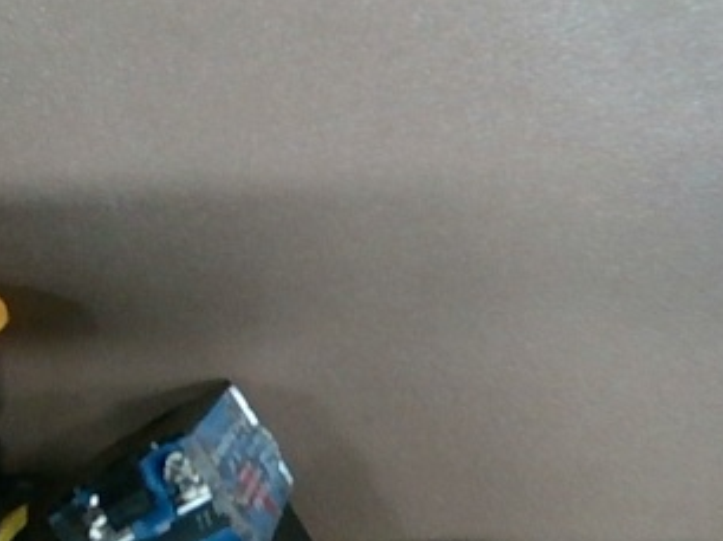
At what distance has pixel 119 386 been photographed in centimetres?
17.9

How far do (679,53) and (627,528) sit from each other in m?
0.09

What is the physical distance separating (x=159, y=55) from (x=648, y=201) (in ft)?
0.31

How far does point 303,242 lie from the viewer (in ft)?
0.56

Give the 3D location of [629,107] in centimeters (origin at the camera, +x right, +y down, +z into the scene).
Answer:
(4.8, -2.9, 16.4)

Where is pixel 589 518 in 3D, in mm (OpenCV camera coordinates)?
(44, 48, 175)

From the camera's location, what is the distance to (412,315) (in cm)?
17.2

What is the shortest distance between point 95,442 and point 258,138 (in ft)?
0.23

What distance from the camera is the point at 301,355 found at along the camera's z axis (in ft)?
0.57

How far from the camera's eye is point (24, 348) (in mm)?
179

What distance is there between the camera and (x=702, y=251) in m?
0.17

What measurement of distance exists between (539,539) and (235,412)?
2.53 inches

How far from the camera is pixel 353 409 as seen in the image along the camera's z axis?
0.18 metres

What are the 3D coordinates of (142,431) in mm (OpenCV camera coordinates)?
(-42, 31, 176)

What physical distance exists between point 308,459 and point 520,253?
0.06 metres

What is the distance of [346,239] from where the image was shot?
6.74 inches

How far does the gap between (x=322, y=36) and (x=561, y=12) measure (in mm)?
43

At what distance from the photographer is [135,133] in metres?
0.17
